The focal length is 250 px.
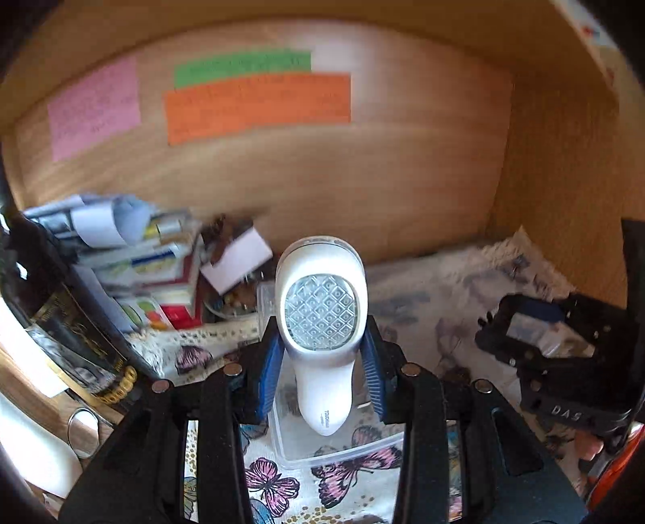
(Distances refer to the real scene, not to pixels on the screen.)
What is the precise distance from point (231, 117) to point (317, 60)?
0.112 m

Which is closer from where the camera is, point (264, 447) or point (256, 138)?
point (264, 447)

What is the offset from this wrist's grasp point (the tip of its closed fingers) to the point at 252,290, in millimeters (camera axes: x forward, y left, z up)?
(119, 73, 3)

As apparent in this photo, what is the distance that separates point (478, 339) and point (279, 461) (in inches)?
6.15

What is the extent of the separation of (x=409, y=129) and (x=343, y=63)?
0.409 ft

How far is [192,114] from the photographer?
0.658 ft

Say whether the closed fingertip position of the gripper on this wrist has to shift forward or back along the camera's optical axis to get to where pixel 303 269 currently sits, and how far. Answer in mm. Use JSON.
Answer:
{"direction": "back", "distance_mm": 30}

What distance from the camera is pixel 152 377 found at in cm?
19.2

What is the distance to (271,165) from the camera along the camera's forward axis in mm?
263

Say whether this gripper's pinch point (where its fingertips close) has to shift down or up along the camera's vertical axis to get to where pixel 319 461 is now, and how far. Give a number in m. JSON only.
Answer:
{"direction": "down", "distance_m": 0.079}

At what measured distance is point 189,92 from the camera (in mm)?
184

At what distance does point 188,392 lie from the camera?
0.229ft

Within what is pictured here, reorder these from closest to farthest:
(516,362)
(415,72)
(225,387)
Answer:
(225,387) → (516,362) → (415,72)

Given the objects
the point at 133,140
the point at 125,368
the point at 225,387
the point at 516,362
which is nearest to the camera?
the point at 225,387

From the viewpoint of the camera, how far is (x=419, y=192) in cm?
34.2

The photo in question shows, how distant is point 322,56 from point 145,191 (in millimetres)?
251

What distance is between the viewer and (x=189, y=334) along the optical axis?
219mm

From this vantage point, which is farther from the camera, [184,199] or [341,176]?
[341,176]

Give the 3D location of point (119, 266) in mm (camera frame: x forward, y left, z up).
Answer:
(160, 175, -5)

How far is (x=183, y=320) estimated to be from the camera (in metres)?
0.212

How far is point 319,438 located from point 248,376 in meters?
0.146

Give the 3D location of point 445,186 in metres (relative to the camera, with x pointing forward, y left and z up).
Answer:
(0.349, -0.196, 0.118)

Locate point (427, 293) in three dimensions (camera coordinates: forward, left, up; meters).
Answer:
(0.308, -0.139, -0.044)

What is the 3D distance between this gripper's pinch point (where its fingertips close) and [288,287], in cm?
4.0

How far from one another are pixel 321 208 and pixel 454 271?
21.6cm

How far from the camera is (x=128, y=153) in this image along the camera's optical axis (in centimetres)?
19.5
